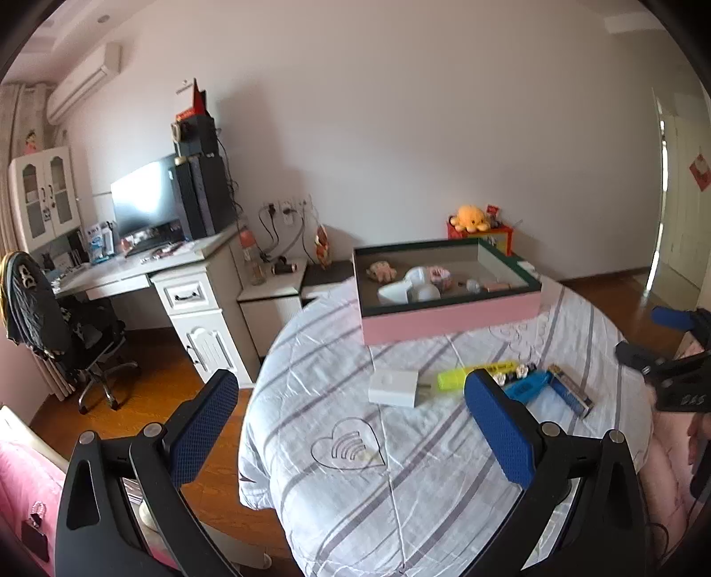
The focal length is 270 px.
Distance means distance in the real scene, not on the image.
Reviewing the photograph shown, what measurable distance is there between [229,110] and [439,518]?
166.5 centimetres

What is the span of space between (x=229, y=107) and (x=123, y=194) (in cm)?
80.2

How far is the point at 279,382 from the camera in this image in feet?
1.04

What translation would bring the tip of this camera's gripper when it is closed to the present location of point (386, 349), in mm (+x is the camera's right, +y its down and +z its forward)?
(50, 41, 226)

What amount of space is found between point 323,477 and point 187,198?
3.937 feet

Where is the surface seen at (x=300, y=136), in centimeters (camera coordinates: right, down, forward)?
(-25.0, -79.4, 122.4)

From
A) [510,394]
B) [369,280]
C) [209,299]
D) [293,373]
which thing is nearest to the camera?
[510,394]

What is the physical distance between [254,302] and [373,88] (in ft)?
4.04

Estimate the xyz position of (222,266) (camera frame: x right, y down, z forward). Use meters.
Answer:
(-0.538, -0.112, 1.078)

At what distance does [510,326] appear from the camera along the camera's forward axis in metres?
0.35

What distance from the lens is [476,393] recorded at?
95 millimetres

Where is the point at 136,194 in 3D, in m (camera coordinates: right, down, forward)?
(-1.207, -0.554, 1.129)

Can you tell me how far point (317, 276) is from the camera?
136.0cm

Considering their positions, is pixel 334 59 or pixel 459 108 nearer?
pixel 334 59

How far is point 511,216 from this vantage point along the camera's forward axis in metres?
1.43

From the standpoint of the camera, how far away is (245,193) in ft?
4.39

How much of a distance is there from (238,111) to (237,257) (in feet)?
2.62

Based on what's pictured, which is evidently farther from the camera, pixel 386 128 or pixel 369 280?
pixel 386 128

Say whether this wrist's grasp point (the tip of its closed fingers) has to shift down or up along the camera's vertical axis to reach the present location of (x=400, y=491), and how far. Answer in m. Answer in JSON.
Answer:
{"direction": "down", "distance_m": 0.131}

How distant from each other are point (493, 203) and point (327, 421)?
1.57 m

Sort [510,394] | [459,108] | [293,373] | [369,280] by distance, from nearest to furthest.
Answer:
1. [510,394]
2. [293,373]
3. [369,280]
4. [459,108]

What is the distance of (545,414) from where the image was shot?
21.3 centimetres

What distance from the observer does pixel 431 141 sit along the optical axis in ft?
4.09

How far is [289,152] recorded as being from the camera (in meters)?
1.26

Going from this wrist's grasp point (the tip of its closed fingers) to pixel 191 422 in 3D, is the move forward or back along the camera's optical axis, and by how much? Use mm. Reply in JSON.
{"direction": "back", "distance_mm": 61}

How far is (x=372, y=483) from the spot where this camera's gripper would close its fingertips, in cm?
14.5

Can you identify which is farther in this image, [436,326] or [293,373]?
[436,326]
